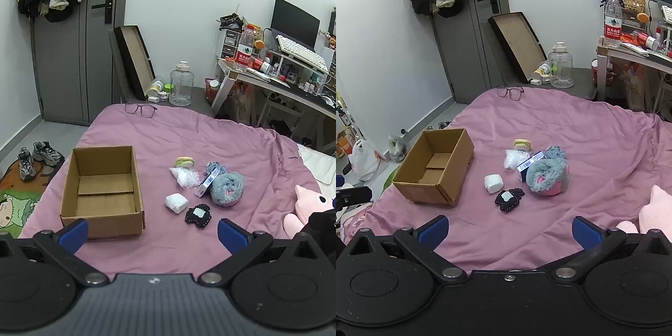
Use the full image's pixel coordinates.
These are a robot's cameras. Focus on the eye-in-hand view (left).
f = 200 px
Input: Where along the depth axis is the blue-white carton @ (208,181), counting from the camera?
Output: 47.9 centimeters
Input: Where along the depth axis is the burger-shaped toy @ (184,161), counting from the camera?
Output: 55.7 centimeters
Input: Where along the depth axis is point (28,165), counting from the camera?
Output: 100.6 centimeters
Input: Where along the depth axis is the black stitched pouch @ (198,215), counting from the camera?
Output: 44.5 centimeters
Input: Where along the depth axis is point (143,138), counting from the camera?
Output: 67.1 centimeters
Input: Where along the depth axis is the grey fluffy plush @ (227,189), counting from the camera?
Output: 46.6 centimeters
